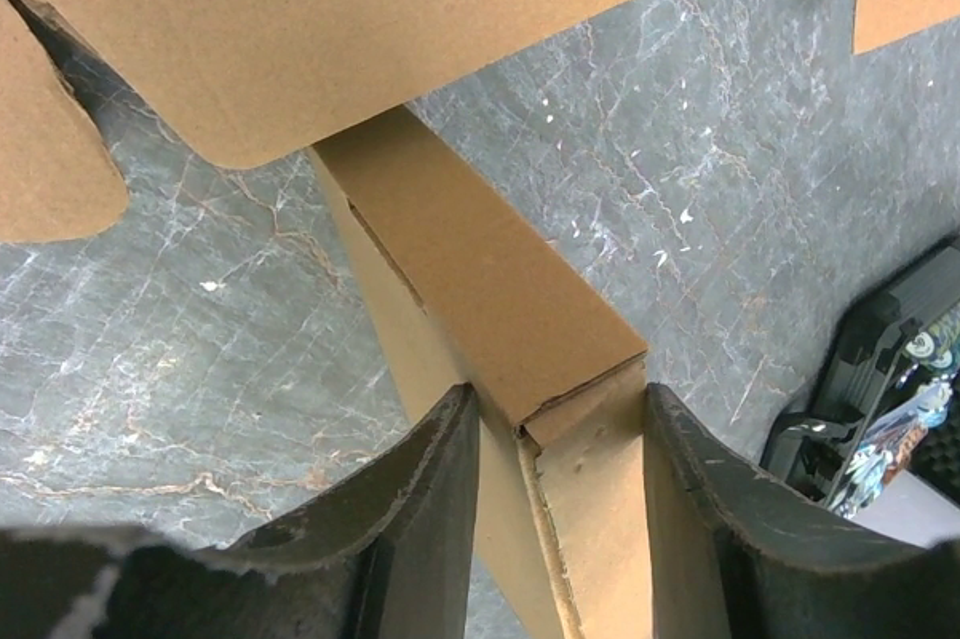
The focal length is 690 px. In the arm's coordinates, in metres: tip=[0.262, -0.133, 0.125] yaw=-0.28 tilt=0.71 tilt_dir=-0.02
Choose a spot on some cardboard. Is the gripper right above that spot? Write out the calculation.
Cardboard: at (0, 171)
Spot straight below the gripper: (559, 402)
Error right in the image ≈ -0.072 m
Error up in the image ≈ 0.043 m
Image right, in the arm's axes = (cos(yaw), sin(yaw)) = (cos(-0.28), sin(-0.28)) = (0.961, -0.276)
Image up, in the arm's axes = (-sin(yaw), cos(yaw)) = (0.276, 0.961)
Move = error right × image right + error up × image up = -0.072 × (0.961, -0.276) + 0.043 × (0.276, 0.961) = (-0.057, 0.061) m
Target = tip + move = (0.262, -0.133) + (-0.057, 0.061) = (0.205, -0.072) m
Length of the move = √((-0.057)² + 0.061²) = 0.083 m
Lined up (within 0.02 m)? 0.083 ≥ 0.02, so no
